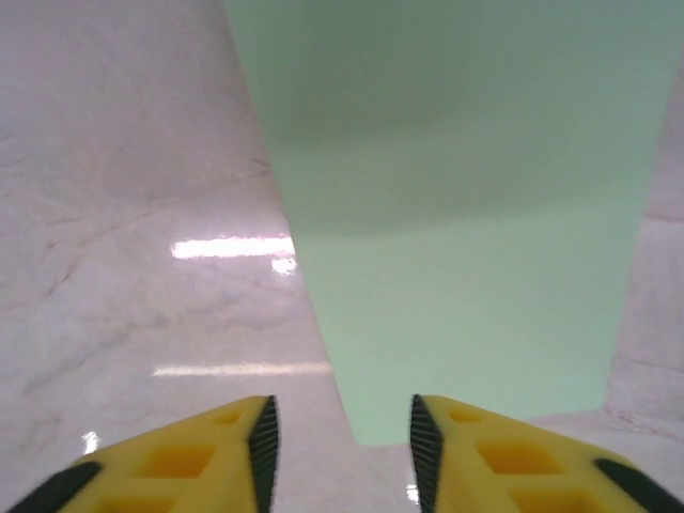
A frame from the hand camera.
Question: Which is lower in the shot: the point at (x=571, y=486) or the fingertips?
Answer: the point at (x=571, y=486)

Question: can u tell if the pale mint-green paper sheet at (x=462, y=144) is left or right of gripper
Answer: right

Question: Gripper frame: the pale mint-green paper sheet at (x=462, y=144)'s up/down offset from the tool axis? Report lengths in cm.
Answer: up 5.0 cm

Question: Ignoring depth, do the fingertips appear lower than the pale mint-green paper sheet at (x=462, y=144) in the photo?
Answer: yes

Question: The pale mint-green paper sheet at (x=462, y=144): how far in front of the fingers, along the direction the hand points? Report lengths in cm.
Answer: about 4.5 cm

